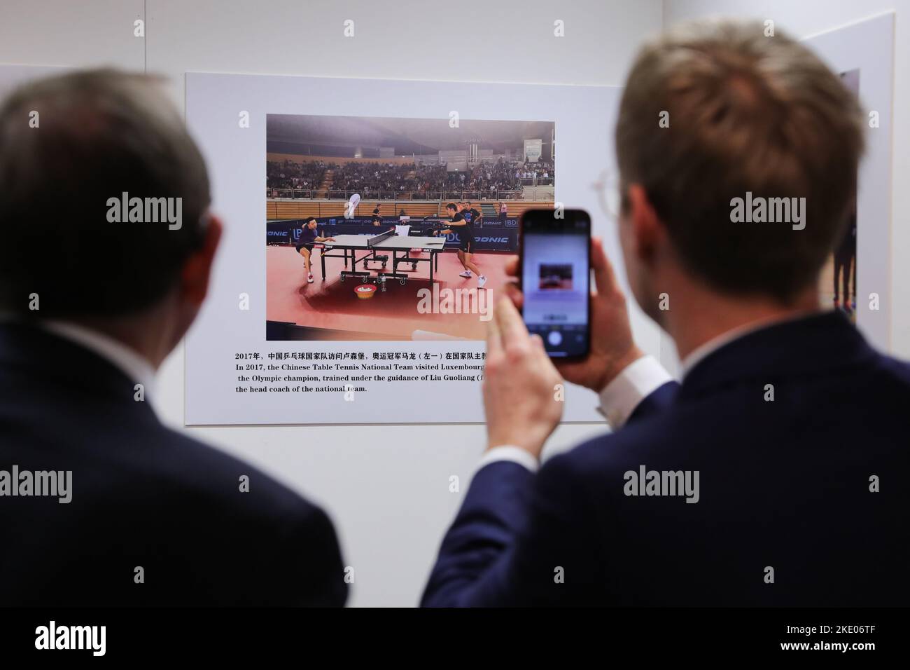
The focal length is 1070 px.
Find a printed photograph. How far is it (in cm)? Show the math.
Pixel: (396, 224)
Edge pixels: (267, 260), (554, 178)
Span in pixels = sqrt((554 - 267)**2 + (260 - 178)**2) = 298 px
Real span ~ 57.6 cm
Depth = focal length * real span / span in pixels = 1070 * 57.6 / 298 = 206.8 cm
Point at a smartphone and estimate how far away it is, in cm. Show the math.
Pixel: (557, 279)
Edge pixels: (549, 209), (564, 357)
Span in pixels = sqrt((564 - 549)**2 + (357 - 209)**2) = 149 px
Real span ~ 14.4 cm
Depth = focal length * real span / span in pixels = 1070 * 14.4 / 149 = 103.4 cm
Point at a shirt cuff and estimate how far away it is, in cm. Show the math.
Pixel: (631, 390)
Edge pixels: (604, 415), (658, 362)
Span in pixels = sqrt((658 - 604)**2 + (415 - 362)**2) = 76 px
Real span ~ 7.2 cm
Depth = focal length * real span / span in pixels = 1070 * 7.2 / 76 = 101.4 cm
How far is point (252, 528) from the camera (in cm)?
86.3
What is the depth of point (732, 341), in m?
0.869
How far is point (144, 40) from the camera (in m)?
1.971
